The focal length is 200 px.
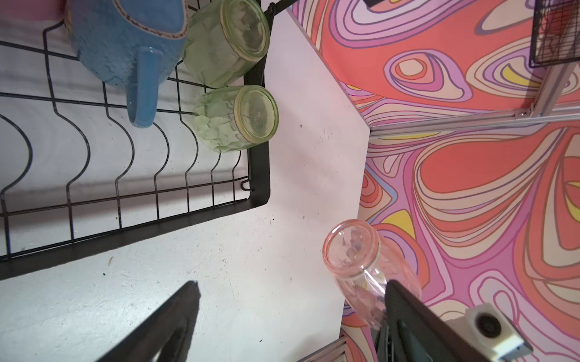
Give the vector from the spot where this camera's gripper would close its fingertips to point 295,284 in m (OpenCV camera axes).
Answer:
(0.010, 0.186, 0.390)

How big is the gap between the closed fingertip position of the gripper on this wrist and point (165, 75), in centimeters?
20.8

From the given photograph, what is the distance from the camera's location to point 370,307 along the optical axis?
0.207 metres

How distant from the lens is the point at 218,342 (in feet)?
1.107

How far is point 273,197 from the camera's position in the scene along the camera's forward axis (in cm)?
42.0

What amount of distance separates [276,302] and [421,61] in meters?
0.652

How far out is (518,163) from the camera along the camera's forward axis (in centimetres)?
56.0

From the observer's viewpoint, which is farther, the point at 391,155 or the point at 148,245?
the point at 391,155

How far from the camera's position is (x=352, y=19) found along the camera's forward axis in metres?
0.462

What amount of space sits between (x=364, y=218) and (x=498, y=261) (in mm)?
369

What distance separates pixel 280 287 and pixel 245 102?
377mm

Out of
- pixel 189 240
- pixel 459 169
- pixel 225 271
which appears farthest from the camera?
pixel 459 169

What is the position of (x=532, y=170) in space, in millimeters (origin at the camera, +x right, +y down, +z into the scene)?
(641, -18, 538)

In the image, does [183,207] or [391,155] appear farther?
[391,155]

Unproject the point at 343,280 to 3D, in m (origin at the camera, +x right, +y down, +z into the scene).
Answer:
(0.051, 0.095, 0.200)

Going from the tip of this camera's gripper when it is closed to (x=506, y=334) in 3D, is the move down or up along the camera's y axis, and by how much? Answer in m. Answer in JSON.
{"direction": "down", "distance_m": 0.093}

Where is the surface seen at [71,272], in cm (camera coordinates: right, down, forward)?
(-22.8, 9.2, 20.9)

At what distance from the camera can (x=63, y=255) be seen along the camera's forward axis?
0.163 meters

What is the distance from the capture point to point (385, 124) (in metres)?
0.802

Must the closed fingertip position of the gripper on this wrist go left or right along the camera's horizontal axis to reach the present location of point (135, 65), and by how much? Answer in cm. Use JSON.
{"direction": "left", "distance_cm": 12.7}

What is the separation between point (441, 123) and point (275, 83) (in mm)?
616

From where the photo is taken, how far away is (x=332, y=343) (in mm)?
627

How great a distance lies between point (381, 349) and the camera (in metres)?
0.215

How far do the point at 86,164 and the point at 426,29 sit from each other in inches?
24.86

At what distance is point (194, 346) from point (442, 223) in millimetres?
699

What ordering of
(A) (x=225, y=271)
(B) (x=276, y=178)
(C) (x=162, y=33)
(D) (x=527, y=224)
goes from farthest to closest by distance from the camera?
1. (D) (x=527, y=224)
2. (B) (x=276, y=178)
3. (A) (x=225, y=271)
4. (C) (x=162, y=33)

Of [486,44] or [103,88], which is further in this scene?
[486,44]
